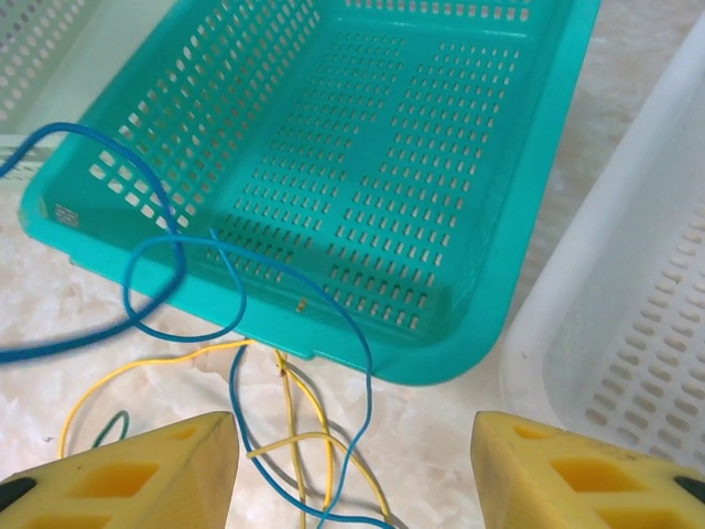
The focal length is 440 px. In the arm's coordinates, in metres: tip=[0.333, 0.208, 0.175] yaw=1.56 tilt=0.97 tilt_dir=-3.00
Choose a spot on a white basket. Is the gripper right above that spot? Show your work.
White basket: at (603, 353)
Going straight down, the gripper lands at: (418, 477)
Gap right in the picture ~ 0.105 m
Gap up in the picture ~ 0.059 m
Picture right, in the arm's axes = (cos(yaw), sin(yaw)) = (cos(1.56), sin(1.56)) = (0.011, 1.000)
Picture up, in the arm's axes = (-sin(yaw), cos(yaw)) = (-1.000, 0.011)
Move = gap right * picture right + gap up * picture up = 0.105 * (0.011, 1.000) + 0.059 * (-1.000, 0.011) = (-0.058, 0.106) m
Target = tip + move = (0.333, 0.208) + (-0.058, 0.106) = (0.275, 0.314) m
Length of the move = sqrt((-0.058)**2 + 0.106**2) = 0.121 m
Lined up (within 0.02 m)? 0.121 >= 0.02, so no
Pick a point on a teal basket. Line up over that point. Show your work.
Teal basket: at (364, 142)
Going straight down, the gripper lands at: (418, 477)
Gap right in the picture ~ -0.024 m
Gap up in the picture ~ 0.237 m
Picture right, in the arm's axes = (cos(yaw), sin(yaw)) = (cos(1.56), sin(1.56)) = (0.011, 1.000)
Picture up, in the arm's axes = (-sin(yaw), cos(yaw)) = (-1.000, 0.011)
Move = gap right * picture right + gap up * picture up = -0.024 * (0.011, 1.000) + 0.237 * (-1.000, 0.011) = (-0.237, -0.021) m
Target = tip + move = (0.333, 0.208) + (-0.237, -0.021) = (0.096, 0.187) m
Length of the move = sqrt((-0.237)**2 + (-0.021)**2) = 0.238 m
Lined up to begin with (within 0.02 m)? 0.238 >= 0.02, so no
